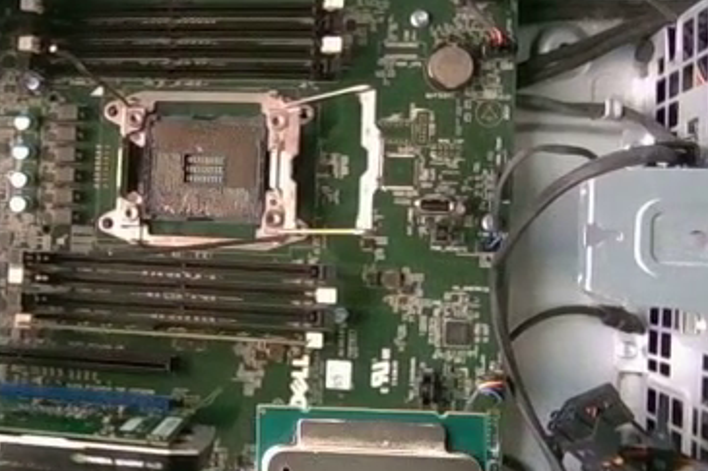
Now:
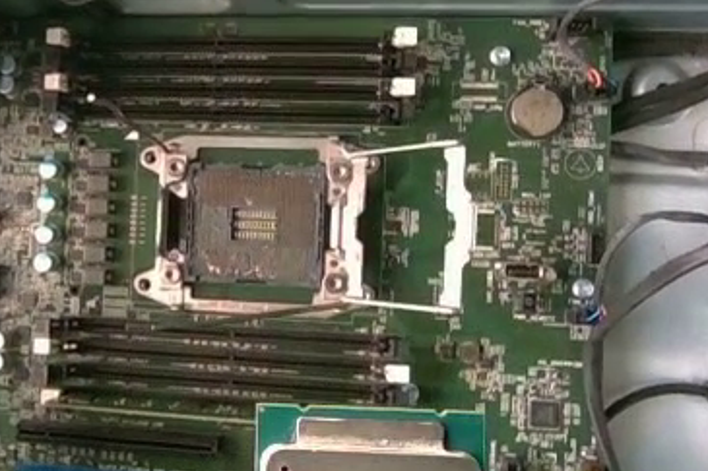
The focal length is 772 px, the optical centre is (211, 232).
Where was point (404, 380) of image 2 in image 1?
[332, 301]
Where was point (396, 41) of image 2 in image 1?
[326, 5]
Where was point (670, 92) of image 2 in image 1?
[569, 50]
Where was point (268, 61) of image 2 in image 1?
[216, 24]
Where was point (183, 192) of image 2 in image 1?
[141, 141]
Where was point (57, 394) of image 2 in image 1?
[29, 317]
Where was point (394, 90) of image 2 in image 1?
[324, 47]
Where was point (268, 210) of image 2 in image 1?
[216, 156]
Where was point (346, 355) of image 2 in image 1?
[284, 283]
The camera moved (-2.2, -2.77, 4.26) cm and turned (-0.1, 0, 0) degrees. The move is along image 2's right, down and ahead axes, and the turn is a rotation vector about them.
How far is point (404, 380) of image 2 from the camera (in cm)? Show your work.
Same point in image 1: (332, 301)
Lens distortion: small
Corrected for the turn = (332, 301) rotated by (0.1, 0, 0) degrees = (332, 300)
Shift in y = 300 - 380 = -80 px
Pixels from centre = 300 - 232 = 68 px
Depth = (focal length * move down - pixels from centre * move ahead) / shift = (772 * (-2.77) - 68 * 4.26) / (-80) = (-2138.44 - 289.68) / (-80) = -2428.12 / (-80) = 30.4 cm
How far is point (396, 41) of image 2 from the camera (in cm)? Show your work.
Same point in image 1: (326, 5)
Lens distortion: small
Corrected for the turn = (326, 5) rotated by (0.1, 0, 0) degrees = (326, 4)
Shift in x = 326 - 396 = -70 px
Pixels from centre = 326 - 211 = 115 px
Depth = (focal length * move right - pixels from centre * move ahead) / shift = (772 * (-2.2) - 115 * 4.26) / (-70) = (-1698.4 - 489.9) / (-70) = -2188.3 / (-70) = 31.3 cm
